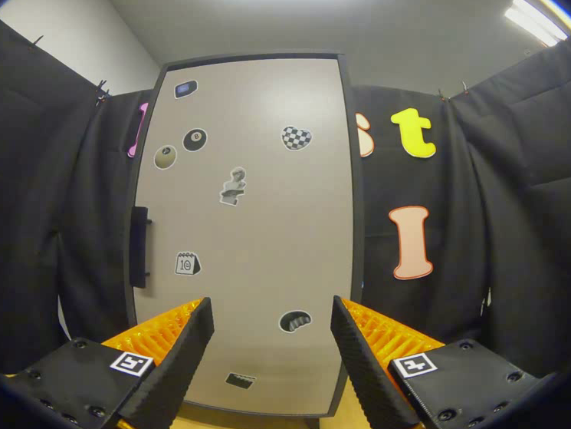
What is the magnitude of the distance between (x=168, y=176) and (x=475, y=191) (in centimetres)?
96.5

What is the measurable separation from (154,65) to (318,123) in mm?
2760

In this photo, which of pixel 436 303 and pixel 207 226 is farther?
pixel 436 303

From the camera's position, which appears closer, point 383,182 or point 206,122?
point 206,122

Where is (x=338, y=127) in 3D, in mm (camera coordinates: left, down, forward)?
(-83, -151, 349)

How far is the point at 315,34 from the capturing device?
167.7 centimetres

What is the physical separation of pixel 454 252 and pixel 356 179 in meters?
0.694

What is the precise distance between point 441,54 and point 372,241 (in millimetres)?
2257

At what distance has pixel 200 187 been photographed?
361 mm

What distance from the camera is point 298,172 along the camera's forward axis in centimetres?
34.9

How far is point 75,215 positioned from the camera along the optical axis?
0.802m

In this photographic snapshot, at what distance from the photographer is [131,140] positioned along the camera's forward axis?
921 millimetres

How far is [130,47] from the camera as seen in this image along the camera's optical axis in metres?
1.521

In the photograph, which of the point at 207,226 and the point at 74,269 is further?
the point at 74,269

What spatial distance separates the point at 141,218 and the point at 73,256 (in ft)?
2.815

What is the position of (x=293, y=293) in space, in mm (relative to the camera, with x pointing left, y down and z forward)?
(-13, 128, 333)

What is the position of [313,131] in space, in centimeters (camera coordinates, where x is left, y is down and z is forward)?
(-4.4, -14.3, 35.3)

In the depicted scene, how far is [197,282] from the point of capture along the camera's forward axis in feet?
1.132

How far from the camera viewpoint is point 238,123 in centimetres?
36.8

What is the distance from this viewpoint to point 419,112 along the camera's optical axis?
88.3 centimetres

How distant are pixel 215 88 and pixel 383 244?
2.574 ft
